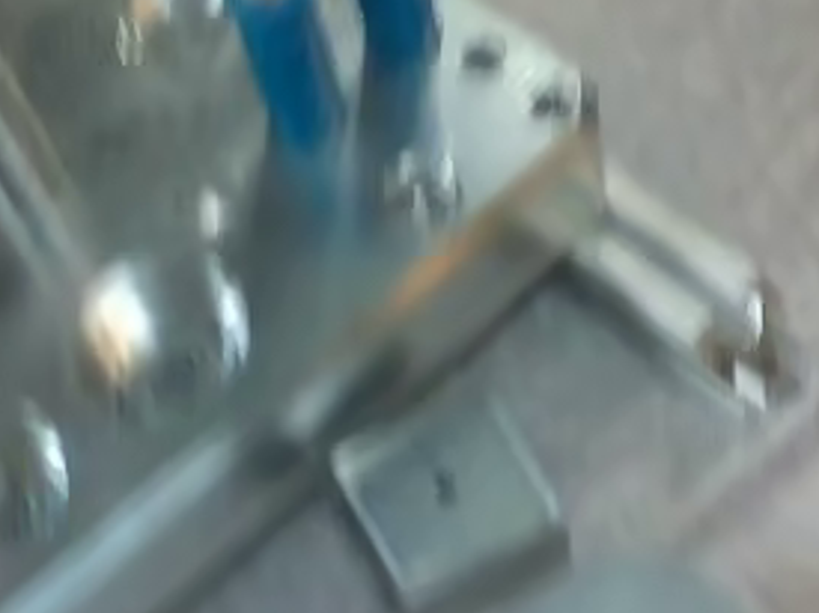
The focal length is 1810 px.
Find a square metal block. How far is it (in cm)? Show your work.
Location: (451, 495)
Opposite edges: (411, 414), (496, 598)
Size in the image = √((496 - 411)² + (598 - 414)²) = 203 px
True size ≈ 4.5 cm
Distance from the camera = focal length · true size / size in the image = 1810 · 4.5 / 203 = 40.1 cm
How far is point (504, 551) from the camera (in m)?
0.391
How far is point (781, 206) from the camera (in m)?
0.455
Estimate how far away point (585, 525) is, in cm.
42.1
